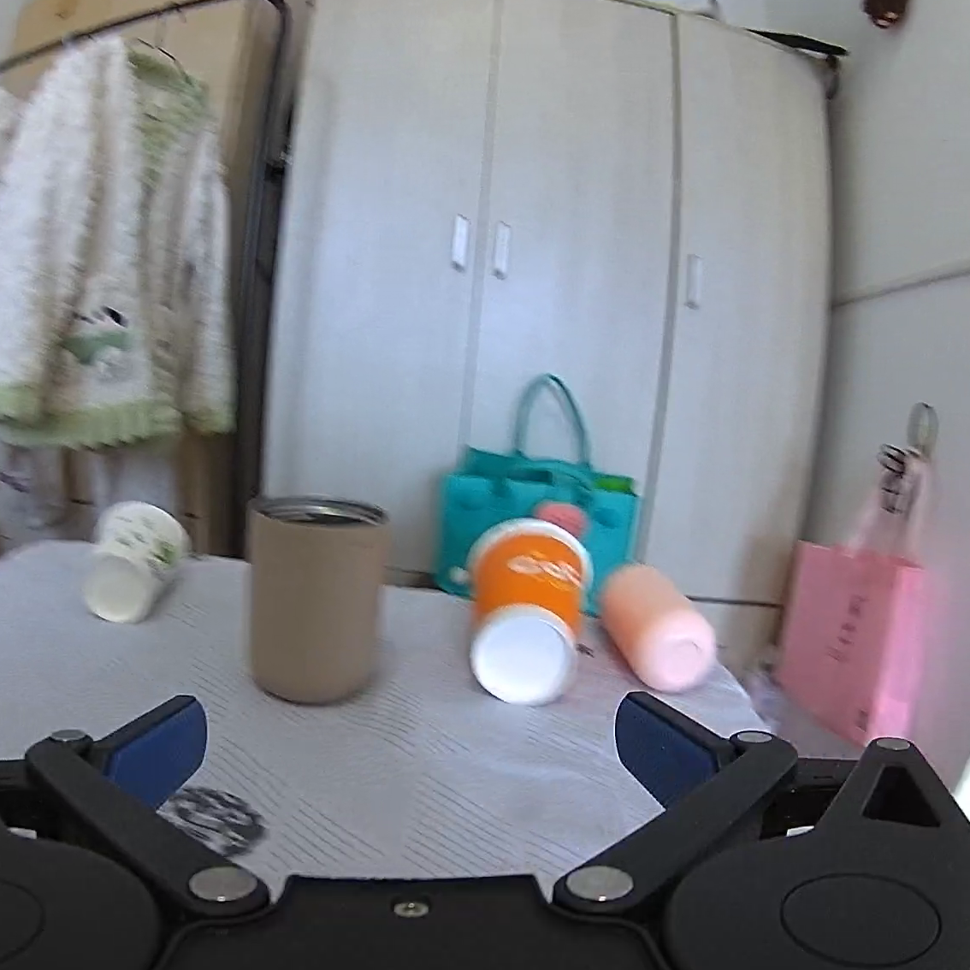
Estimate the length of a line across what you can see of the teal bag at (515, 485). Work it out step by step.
Real size ≈ 28.6 cm
Opposite edges: (447, 476), (637, 503)
Size in the image = √((637 - 447)² + (503 - 476)²) = 192 px
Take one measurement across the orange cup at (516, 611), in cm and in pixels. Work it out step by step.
Real size ≈ 6.6 cm
Opposite edges: (474, 611), (581, 611)
Size in the image = 581 - 474 = 107 px
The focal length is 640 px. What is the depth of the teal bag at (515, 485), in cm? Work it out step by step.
Distance = focal length · real size / size in the image = 640 · 28.6 / 192 = 95.3 cm
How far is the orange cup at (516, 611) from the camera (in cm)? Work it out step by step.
Distance = focal length · real size / size in the image = 640 · 6.6 / 107 = 39.5 cm
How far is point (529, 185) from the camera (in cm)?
97.1
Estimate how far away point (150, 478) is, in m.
1.123
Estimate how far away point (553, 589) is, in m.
0.387
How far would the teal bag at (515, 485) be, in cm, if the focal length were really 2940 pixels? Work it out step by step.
Distance = focal length · real size / size in the image = 2940 · 28.6 / 192 = 437.9 cm
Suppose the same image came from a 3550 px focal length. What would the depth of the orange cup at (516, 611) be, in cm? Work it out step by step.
Distance = focal length · real size / size in the image = 3550 · 6.6 / 107 = 219.0 cm
